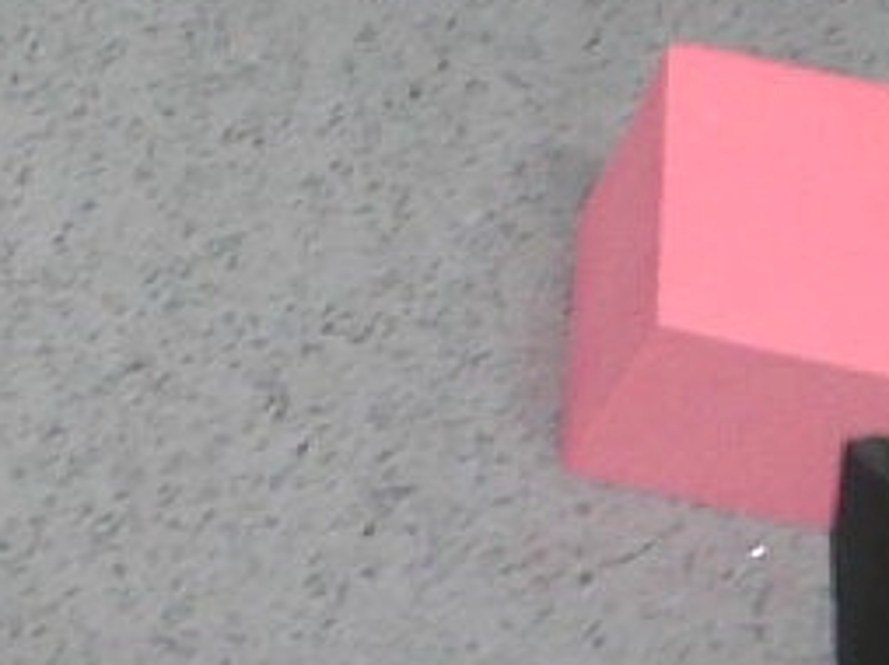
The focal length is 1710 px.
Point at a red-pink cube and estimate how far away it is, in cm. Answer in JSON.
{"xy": [792, 288], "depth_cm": 28.8}
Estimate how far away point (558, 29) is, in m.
0.39
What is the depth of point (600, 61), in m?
0.39
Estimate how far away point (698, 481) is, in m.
0.32
